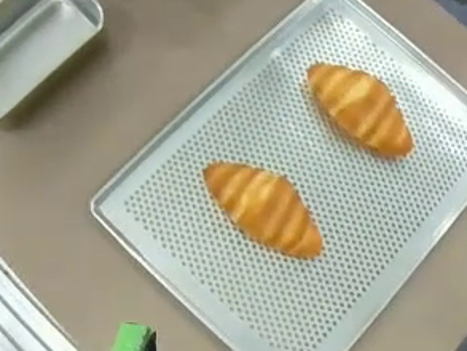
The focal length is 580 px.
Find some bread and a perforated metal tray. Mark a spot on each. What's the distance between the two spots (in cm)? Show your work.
Bread: at (262, 203), depth ≈ 57.6 cm
Perforated metal tray: at (290, 315), depth ≈ 59.8 cm
Gap in the image plane ≈ 12.3 cm
Depth gap = 59.8 - 57.6 = 2.2 cm
Total distance = sqrt(gap in the image plane^2 + depth gap^2) = sqrt(12.3^2 + 2.2^2) = 12.5 cm
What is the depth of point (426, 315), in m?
0.621
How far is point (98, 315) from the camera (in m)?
0.568
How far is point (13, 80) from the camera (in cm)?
61.5
